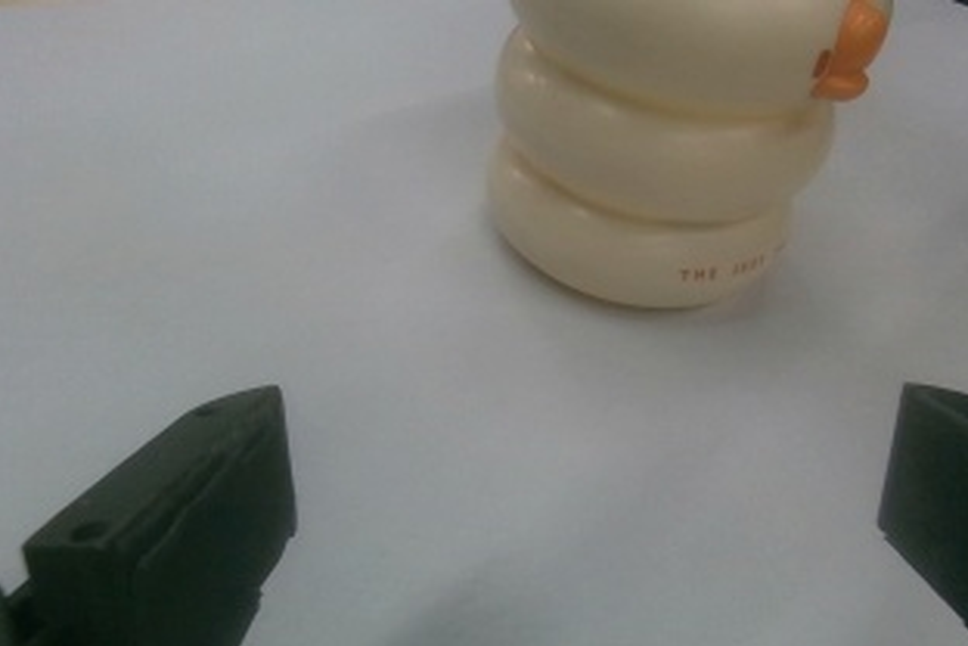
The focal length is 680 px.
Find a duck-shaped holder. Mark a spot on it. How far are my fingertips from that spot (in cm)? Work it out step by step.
Where the fingertips would meet: at (579, 417), depth ≈ 11.4 cm
Duck-shaped holder: at (668, 94), depth ≈ 15.9 cm
Ahead = object depth − fingertip depth = 15.9 − 11.4 = 4.5 cm
Right of the fingertips ≈ 2.5 cm
Down from the fingertips ≈ -7.3 cm
Total distance = √(ahead² + right² + down²) = √(4.5² + 2.5² + (-7.3)²) = 8.9 cm
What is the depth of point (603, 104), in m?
0.168
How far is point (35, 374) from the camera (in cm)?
16.9
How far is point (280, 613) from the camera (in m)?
0.136
